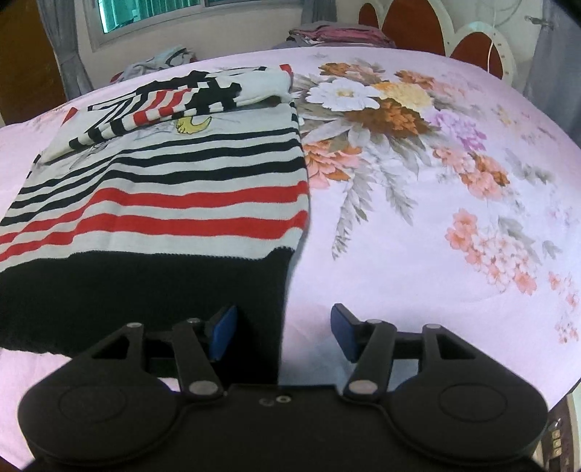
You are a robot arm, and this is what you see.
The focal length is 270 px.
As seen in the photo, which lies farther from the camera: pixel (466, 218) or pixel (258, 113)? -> pixel (258, 113)
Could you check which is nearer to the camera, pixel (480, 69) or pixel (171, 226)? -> pixel (171, 226)
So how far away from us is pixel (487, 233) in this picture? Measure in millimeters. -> approximately 195 mm
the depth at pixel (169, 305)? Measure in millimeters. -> approximately 159 mm
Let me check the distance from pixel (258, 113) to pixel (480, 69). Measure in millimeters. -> approximately 823 mm
